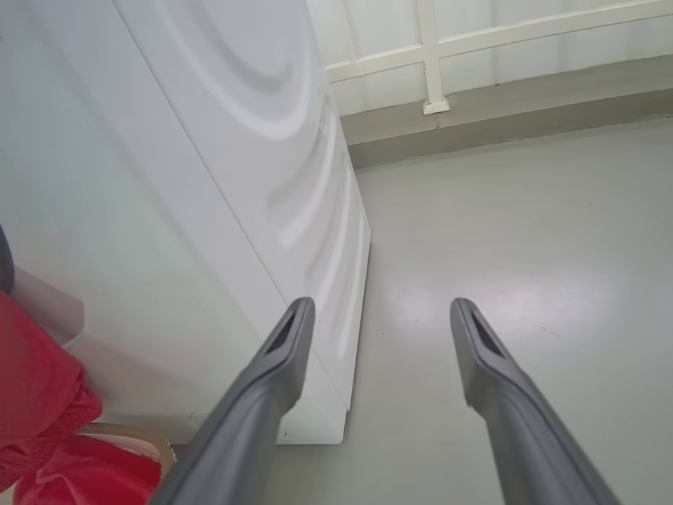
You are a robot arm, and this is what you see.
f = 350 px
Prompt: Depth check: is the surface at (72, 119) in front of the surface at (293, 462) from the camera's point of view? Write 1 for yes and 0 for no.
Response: 1

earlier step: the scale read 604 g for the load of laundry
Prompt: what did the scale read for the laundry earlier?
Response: 604 g

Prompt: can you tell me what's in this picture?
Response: a gripper's two grey fingers reach over a plain grey floor beside a big white appliance, with some red fabric at the lower left and a pale railing at the back.

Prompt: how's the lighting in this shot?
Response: bright, with a soft glare on the floor

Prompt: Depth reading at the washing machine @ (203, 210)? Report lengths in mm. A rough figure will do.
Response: Approximately 229 mm.

